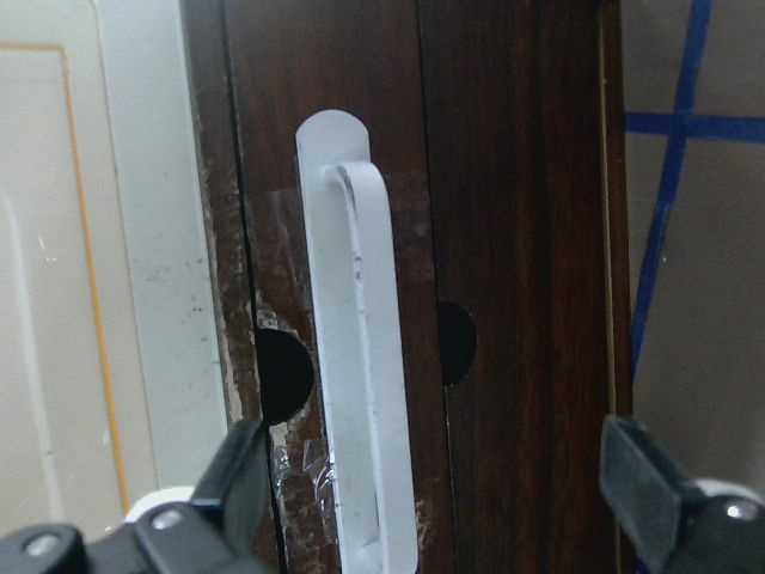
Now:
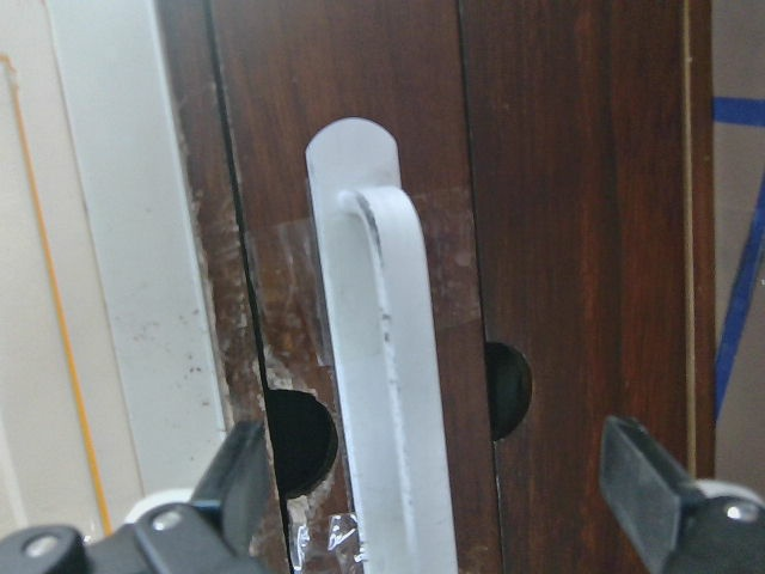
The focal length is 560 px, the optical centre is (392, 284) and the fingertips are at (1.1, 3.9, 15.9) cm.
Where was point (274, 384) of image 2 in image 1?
[262, 324]
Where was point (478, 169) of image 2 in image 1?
[433, 157]
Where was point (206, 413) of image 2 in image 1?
[204, 347]
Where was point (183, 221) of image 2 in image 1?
[194, 185]
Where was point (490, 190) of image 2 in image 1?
[443, 175]
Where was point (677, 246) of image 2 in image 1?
[596, 231]
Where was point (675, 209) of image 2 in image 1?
[595, 200]
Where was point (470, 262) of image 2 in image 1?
[426, 232]
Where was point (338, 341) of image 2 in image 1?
[317, 290]
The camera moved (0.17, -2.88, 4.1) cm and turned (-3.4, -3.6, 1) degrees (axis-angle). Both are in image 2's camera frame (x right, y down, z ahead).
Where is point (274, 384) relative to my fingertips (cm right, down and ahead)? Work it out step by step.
Match in image 1: (262, 324)
Lens distortion: small
Without the rotation = (262, 324) rotated by (3.4, 3.6, -1) degrees = (299, 292)
Disparity in y = 292 - 384 = -92 px
Pixels from centre = 292 - 284 = 8 px
Depth = (focal length * move down - pixels from centre * move ahead) / disparity = (560 * (-2.88) - 8 * 4.1) / (-92) = (-1612.8 - 32.8) / (-92) = -1645.6 / (-92) = 17.9 cm
Right of the camera = (x - centre x) * depth / focal length = (274 - 392) * 17.9 / 560 = -3.8 cm
Down from the camera = (y - centre y) * depth / focal length = (384 - 284) * 17.9 / 560 = 3.2 cm
Offset = (right, down, depth) - fingertips = (-3.8, 3.2, 17.9) - (1.1, 3.9, 15.9) = (-4.9, -0.7, 2.0) cm
Between the fingers? no
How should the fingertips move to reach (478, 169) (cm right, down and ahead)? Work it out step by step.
Match in image 1: (433, 157)
Lens distortion: small
Without the rotation = (433, 157) rotated by (3.4, 3.6, -1) degrees = (467, 120)
Disparity in y = 120 - 169 = -49 px
Pixels from centre = 120 - 284 = -164 px
Depth = (focal length * move down - pixels from centre * move ahead) / disparity = (560 * (-2.88) - (-164) * 4.1) / (-49) = (-1612.8 - (-672.4)) / (-49) = -940.4 / (-49) = 19.2 cm
Right of the camera = (x - centre x) * depth / focal length = (478 - 392) * 19.2 / 560 = 2.9 cm
Down from the camera = (y - centre y) * depth / focal length = (169 - 284) * 19.2 / 560 = -3.9 cm
Offset = (right, down, depth) - fingertips = (2.9, -3.9, 19.2) - (1.1, 3.9, 15.9) = (1.8, -7.8, 3.3) cm
Between the fingers? no
